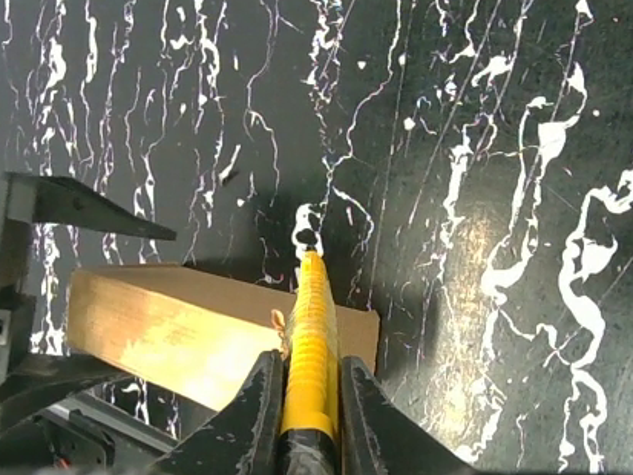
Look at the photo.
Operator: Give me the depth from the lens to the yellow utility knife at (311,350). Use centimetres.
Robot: Its depth is about 13 cm.
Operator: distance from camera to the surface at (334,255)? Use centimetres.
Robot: Around 38 cm.
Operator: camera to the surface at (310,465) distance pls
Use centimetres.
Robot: About 10 cm from the camera.
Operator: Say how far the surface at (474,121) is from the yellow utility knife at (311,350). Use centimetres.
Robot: Straight line: 23 cm.
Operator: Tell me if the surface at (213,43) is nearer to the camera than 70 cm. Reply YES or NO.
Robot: YES.
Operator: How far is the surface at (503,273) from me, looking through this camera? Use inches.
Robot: Depth: 12 in.
